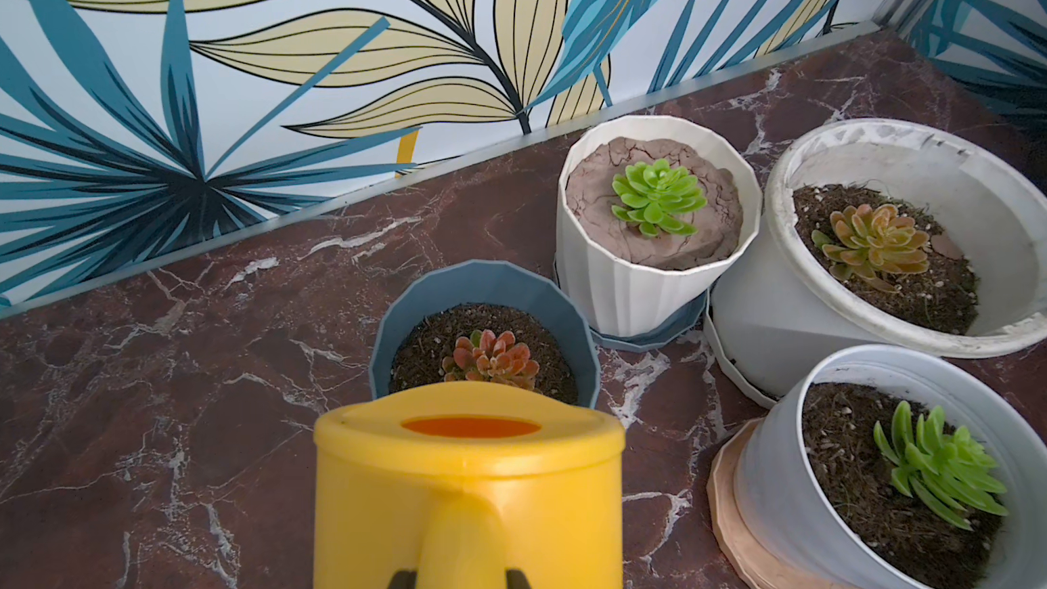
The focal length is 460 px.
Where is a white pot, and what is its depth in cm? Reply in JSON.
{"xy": [626, 296], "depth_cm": 33.5}
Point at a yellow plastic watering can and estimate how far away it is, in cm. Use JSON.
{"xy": [468, 561], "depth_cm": 8.0}
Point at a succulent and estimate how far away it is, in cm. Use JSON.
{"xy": [941, 462], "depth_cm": 28.3}
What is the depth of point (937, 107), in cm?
54.1
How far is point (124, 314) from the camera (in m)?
0.465
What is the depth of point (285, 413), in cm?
41.7
